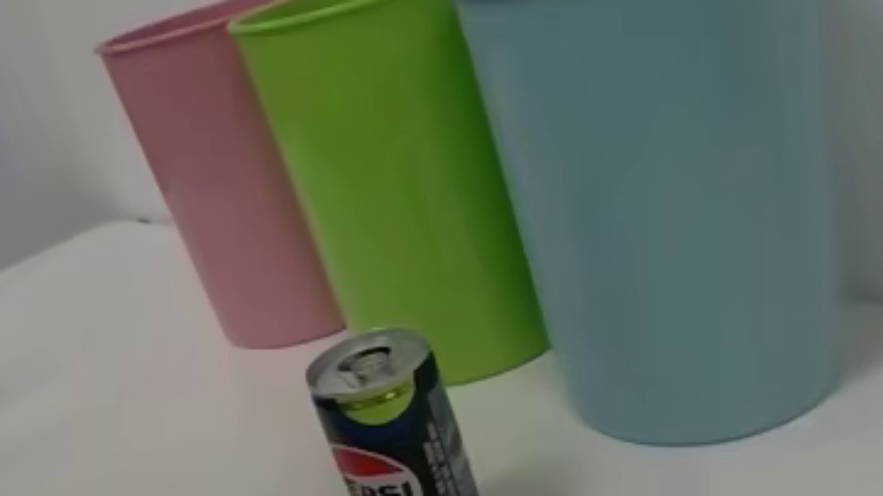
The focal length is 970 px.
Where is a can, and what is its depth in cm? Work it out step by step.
Location: (399, 458)
Edges: (343, 482), (460, 439)
Span in pixels = sqrt((460 - 343)^2 + (482 - 439)^2) = 125 px
True span ≈ 5.1 cm
Distance from the camera = focal length * true span / span in pixels = 970 * 5.1 / 125 = 39.6 cm
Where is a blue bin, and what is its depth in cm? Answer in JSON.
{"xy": [666, 177], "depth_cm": 40.3}
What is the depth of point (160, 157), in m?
0.645
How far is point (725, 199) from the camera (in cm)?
40.7
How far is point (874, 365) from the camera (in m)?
0.489
